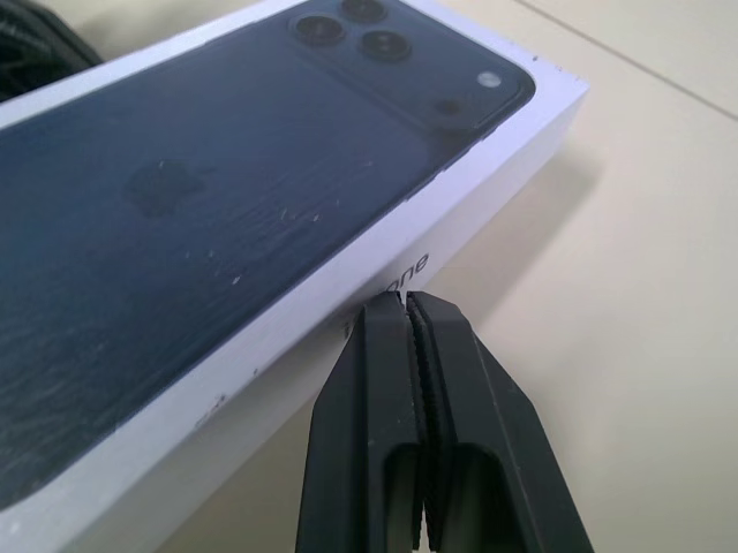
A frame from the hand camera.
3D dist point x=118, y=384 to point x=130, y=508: 19 mm
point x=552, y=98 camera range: 117 mm
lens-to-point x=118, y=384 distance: 71 mm
